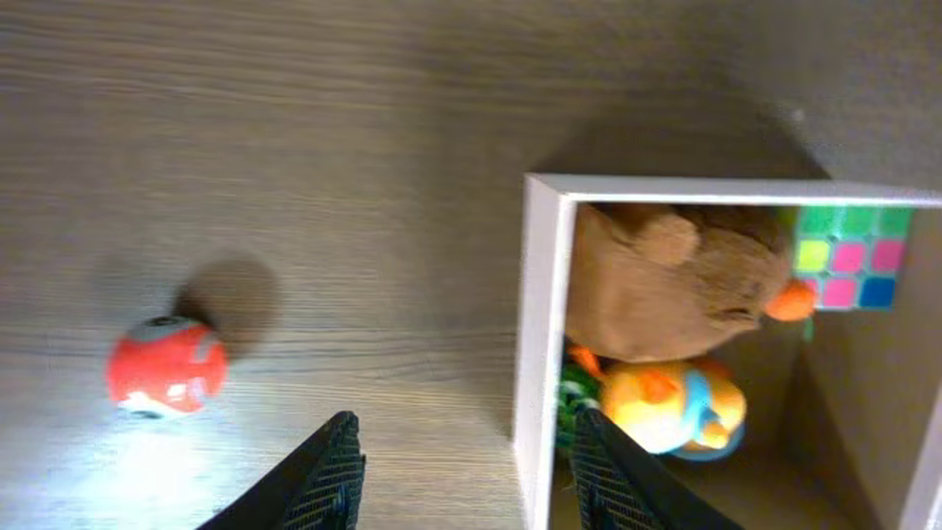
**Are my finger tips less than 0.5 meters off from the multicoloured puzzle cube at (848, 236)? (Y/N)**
Y

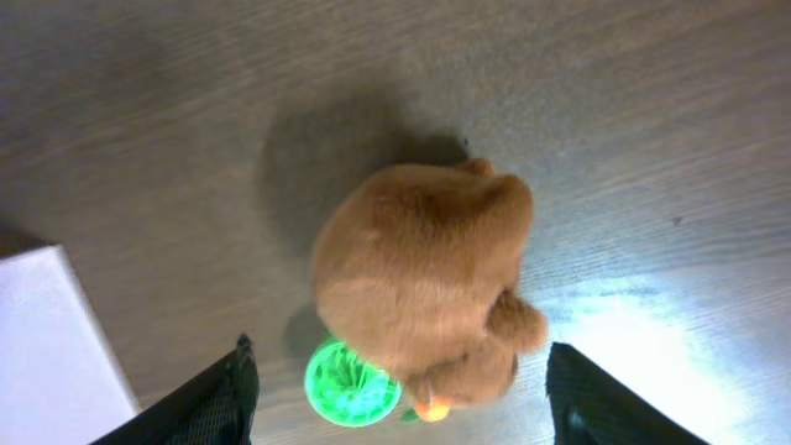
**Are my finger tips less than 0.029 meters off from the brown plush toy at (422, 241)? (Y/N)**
N

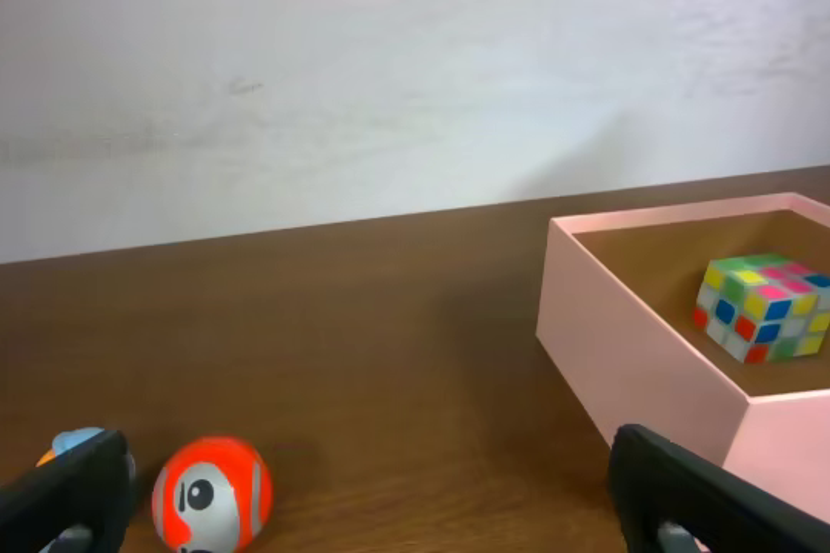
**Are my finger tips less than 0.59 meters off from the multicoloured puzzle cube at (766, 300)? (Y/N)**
Y

